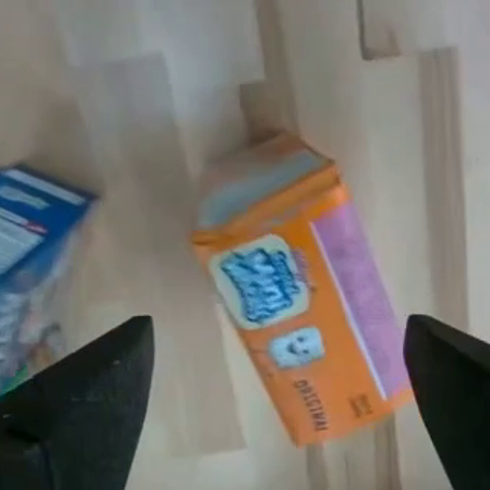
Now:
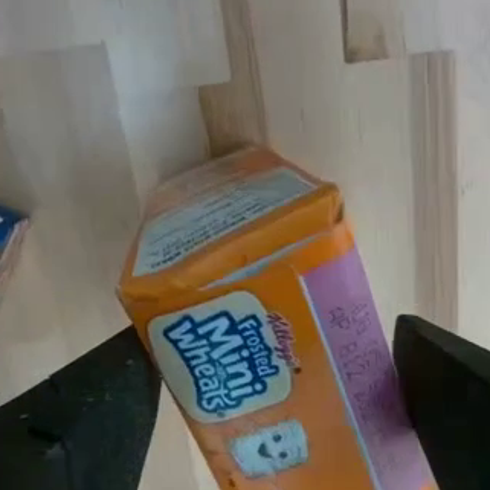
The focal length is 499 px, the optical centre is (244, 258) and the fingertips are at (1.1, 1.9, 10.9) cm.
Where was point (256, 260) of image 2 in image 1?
[280, 212]
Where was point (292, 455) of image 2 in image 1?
[312, 352]
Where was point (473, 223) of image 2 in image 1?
[479, 194]
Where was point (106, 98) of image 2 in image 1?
[163, 99]
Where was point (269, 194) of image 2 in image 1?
[291, 168]
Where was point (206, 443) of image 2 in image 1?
[251, 344]
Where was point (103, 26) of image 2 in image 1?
[159, 37]
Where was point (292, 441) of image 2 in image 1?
[312, 342]
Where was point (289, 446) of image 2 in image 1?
[310, 345]
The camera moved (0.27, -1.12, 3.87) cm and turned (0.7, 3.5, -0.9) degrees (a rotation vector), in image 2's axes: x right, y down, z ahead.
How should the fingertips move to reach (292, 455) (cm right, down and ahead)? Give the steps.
Match in image 1: (312, 352)
Lens distortion: small
Without the rotation = (312, 352) rotated by (-0.7, -3.5, 0.9) degrees = (280, 359)
Shift in y = 359 - 455 = -96 px
Pixels from centre = 359 - 258 = 101 px
Depth = (focal length * move down - pixels from centre * move ahead) / shift = (499 * (-1.12) - 101 * 3.87) / (-96) = (-558.88 - 390.87) / (-96) = -949.75 / (-96) = 9.9 cm
Right of the camera = (x - centre x) * depth / focal length = (292 - 244) * 9.9 / 499 = 1.0 cm
Down from the camera = (y - centre y) * depth / focal length = (455 - 258) * 9.9 / 499 = 3.9 cm
Offset = (right, down, depth) - fingertips = (1.0, 3.9, 9.9) - (1.1, 1.9, 10.9) = (-0.1, 2.0, -1.0) cm
Would the fingertips close on that exact spot? maybe
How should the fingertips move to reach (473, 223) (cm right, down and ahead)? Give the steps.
Match in image 1: (479, 194)
Lens distortion: small
Without the rotation = (479, 194) rotated by (-0.7, -3.5, 0.9) degrees = (443, 205)
Shift in x = 443 - 473 = -30 px
Pixels from centre = 443 - 244 = 199 px
Depth = (focal length * move right - pixels from centre * move ahead) / shift = (499 * 0.27 - 199 * 3.87) / (-30) = (134.73 - 770.13) / (-30) = -635.4 / (-30) = 21.2 cm
Right of the camera = (x - centre x) * depth / focal length = (473 - 244) * 21.2 / 499 = 9.7 cm
Down from the camera = (y - centre y) * depth / focal length = (223 - 258) * 21.2 / 499 = -1.5 cm
Offset = (right, down, depth) - fingertips = (9.7, -1.5, 21.2) - (1.1, 1.9, 10.9) = (8.6, -3.4, 10.3) cm
Would the fingertips close on that exact spot? no
